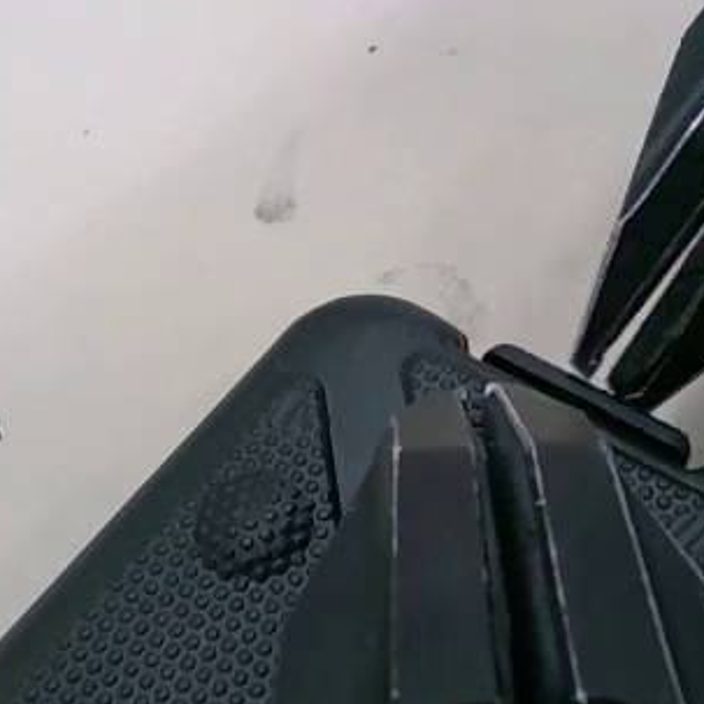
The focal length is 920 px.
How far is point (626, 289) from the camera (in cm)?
11.6
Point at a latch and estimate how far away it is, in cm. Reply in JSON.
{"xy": [586, 384], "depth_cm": 11.9}
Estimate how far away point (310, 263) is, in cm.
19.3
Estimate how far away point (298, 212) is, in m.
0.20
